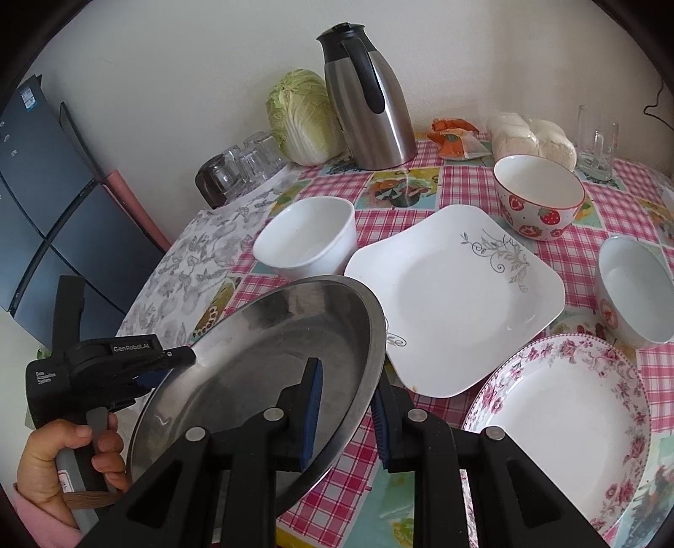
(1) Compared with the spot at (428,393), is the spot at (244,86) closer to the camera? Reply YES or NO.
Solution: NO.
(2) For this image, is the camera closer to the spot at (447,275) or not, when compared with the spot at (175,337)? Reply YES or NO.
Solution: YES.
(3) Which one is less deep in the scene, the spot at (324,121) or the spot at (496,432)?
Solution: The spot at (496,432).
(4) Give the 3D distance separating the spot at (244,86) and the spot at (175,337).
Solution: 0.647 metres.
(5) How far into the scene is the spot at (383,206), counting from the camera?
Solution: 0.339 metres.
